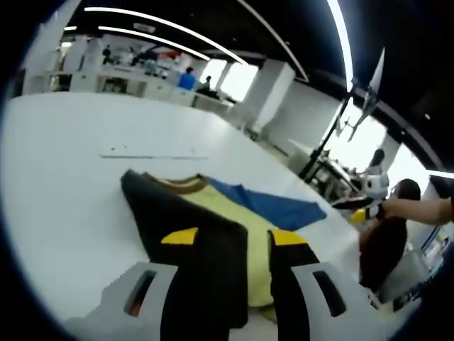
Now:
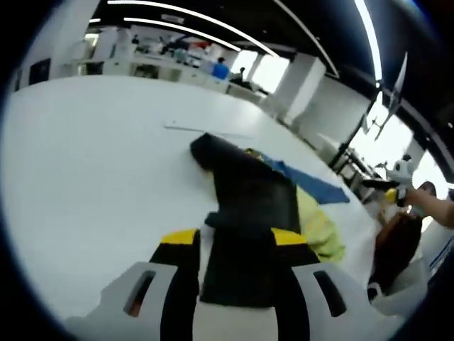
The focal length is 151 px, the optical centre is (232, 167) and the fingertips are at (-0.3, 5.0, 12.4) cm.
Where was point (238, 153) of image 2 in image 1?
[166, 197]
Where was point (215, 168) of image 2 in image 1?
[138, 215]
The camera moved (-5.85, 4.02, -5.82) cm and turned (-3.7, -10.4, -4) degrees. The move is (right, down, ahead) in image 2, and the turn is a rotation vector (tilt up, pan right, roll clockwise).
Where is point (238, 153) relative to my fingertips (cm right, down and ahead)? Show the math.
In image 1: (166, 197)
Lens distortion: too large to triangulate
Estimated depth ≈ 22.4 cm
Right of the camera = (x − centre x) × depth ÷ focal length = (238 − 232) × 22.4 ÷ 151 = 0.9 cm
Down from the camera = (y − centre y) × depth ÷ focal length = (153 − 167) × 22.4 ÷ 151 = -2.1 cm
Offset = (right, down, depth) − fingertips = (0.9, -2.1, 22.4) − (-0.3, 5.0, 12.4) = (1.2, -7.1, 10.0) cm
Between the fingers? no
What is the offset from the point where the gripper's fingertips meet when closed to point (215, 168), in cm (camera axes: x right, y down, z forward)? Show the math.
In image 1: (138, 215)
Lens distortion: too large to triangulate
Estimated depth ≈ 23.3 cm
Right of the camera = (x − centre x) × depth ÷ focal length = (215 − 232) × 23.3 ÷ 151 = -2.6 cm
Down from the camera = (y − centre y) × depth ÷ focal length = (168 − 167) × 23.3 ÷ 151 = 0.2 cm
Offset = (right, down, depth) − fingertips = (-2.6, 0.2, 23.3) − (-0.3, 5.0, 12.4) = (-2.3, -4.8, 10.9) cm
Between the fingers? no
